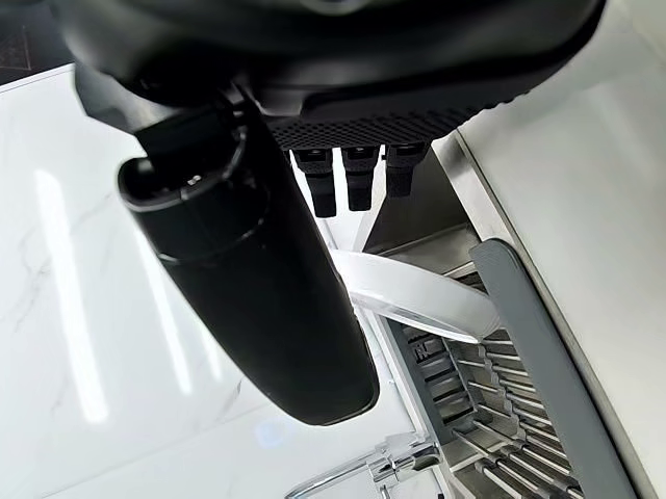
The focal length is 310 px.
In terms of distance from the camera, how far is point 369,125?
0.232ft

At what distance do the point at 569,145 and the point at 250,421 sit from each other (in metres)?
0.621

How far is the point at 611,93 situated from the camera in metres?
0.087

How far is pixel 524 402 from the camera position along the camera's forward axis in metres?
0.310

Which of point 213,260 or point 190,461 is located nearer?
point 213,260

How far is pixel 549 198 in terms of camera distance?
11.4cm

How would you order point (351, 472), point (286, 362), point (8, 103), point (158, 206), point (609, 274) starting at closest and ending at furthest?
point (158, 206) < point (286, 362) < point (609, 274) < point (351, 472) < point (8, 103)

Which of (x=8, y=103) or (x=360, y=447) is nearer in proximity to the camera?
(x=360, y=447)

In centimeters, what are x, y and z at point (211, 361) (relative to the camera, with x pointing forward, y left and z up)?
(60.0, 23.3, -19.6)

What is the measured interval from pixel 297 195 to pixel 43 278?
845mm

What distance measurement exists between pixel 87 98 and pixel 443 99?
0.059m

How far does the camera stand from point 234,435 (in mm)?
567

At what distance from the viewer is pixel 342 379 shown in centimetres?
8.1

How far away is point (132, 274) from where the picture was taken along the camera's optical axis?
2.124 feet

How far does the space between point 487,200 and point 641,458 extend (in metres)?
0.114

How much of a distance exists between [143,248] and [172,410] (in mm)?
330

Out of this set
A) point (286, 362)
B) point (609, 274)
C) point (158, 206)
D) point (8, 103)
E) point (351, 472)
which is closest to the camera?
point (158, 206)

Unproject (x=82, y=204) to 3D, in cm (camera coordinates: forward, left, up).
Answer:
(69.5, 55.8, 12.3)

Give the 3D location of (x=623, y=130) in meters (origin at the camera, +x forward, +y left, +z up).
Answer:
(0.086, -0.081, 0.036)

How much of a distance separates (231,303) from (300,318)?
15 millimetres

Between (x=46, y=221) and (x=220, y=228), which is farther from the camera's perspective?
(x=46, y=221)

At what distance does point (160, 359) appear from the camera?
1.975 feet

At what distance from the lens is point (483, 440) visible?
1.311 ft
